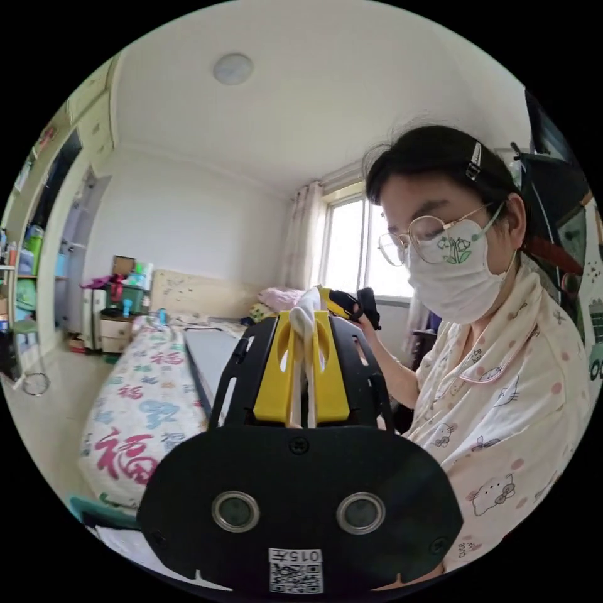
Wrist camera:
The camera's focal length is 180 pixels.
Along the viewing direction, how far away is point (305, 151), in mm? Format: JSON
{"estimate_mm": 2482}
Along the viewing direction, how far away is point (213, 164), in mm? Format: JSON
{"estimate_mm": 2691}
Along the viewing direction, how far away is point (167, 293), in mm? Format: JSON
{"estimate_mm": 2500}
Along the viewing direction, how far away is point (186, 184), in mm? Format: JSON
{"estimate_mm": 2475}
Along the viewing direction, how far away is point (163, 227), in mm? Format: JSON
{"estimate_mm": 2366}
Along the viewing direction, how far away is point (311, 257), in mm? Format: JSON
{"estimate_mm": 3210}
